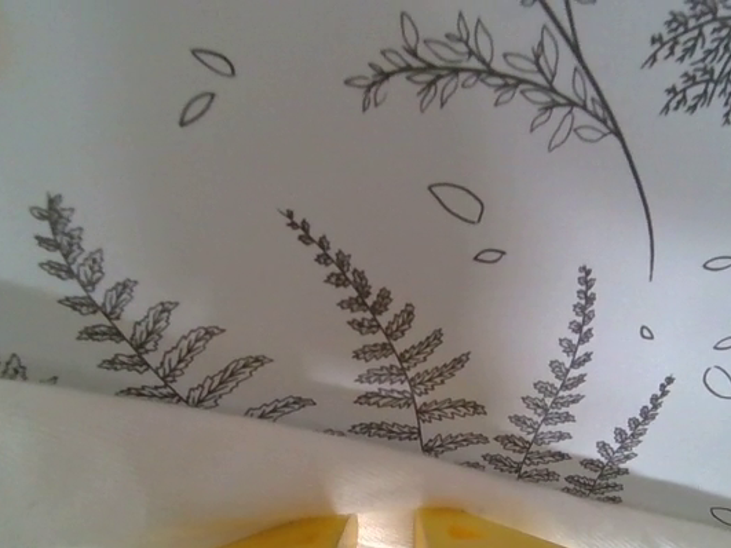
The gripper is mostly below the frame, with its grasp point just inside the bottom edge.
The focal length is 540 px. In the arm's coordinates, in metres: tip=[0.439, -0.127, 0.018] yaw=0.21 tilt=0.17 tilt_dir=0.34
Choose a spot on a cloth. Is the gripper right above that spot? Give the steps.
Cloth: at (66, 492)
Going straight down, the gripper lands at: (382, 527)
Gap right in the image ≈ -0.047 m
Gap up in the image ≈ 0.019 m
Image right, in the arm's axes = (cos(yaw), sin(yaw)) = (cos(0.21), sin(0.21)) = (0.978, 0.208)
Image up, in the arm's axes = (-sin(yaw), cos(yaw)) = (-0.208, 0.978)
Move = gap right · image right + gap up · image up = -0.047 · (0.978, 0.208) + 0.019 · (-0.208, 0.978) = (-0.050, 0.009) m
Target = tip + move = (0.439, -0.127) + (-0.050, 0.009) = (0.389, -0.118) m
Distance to move = √((-0.050)² + 0.009²) = 0.051 m
Lined up (within 0.02 m)? 0.051 ≥ 0.02, so no
